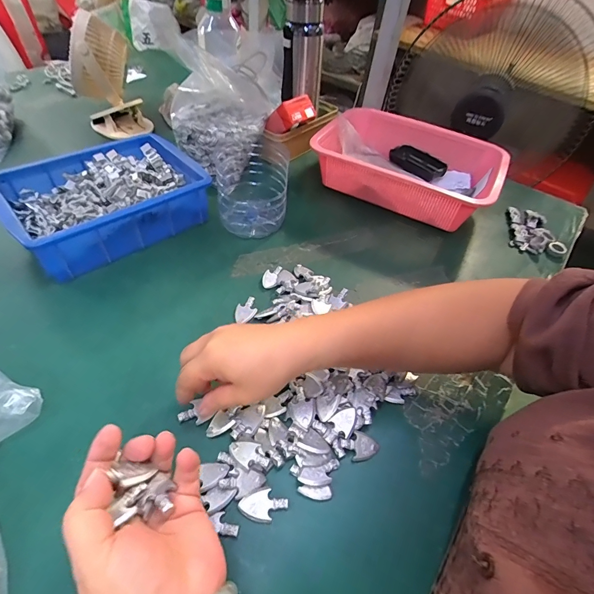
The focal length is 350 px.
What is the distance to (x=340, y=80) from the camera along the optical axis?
1.827 metres

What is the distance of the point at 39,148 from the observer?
652mm

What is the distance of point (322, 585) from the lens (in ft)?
0.859

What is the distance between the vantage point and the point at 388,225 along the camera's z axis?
57.8 centimetres

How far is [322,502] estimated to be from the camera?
0.295m

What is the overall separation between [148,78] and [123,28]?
1412 mm

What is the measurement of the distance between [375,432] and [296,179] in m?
0.470

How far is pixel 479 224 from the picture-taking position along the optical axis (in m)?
0.596

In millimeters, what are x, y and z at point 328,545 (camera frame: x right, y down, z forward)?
(26, 198, 277)

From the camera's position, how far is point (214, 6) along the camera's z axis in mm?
589

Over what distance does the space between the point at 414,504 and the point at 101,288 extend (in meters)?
0.418

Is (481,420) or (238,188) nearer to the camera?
(481,420)

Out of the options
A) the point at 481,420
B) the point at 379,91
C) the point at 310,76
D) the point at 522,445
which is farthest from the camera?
the point at 379,91

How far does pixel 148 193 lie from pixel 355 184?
0.322 meters

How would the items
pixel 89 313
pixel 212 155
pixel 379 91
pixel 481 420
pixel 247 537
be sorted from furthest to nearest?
1. pixel 379 91
2. pixel 212 155
3. pixel 89 313
4. pixel 481 420
5. pixel 247 537

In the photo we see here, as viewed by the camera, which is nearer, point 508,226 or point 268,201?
point 268,201

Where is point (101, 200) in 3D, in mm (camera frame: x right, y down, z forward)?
(-262, -129, 465)

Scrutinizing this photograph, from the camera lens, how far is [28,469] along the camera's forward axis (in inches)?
11.70

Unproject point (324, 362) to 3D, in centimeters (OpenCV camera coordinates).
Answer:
(2.3, 5.4, 28.6)

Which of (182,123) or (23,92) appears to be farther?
(23,92)

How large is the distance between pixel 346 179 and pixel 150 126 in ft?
1.410

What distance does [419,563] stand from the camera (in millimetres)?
275

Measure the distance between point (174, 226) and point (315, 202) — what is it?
0.820 ft
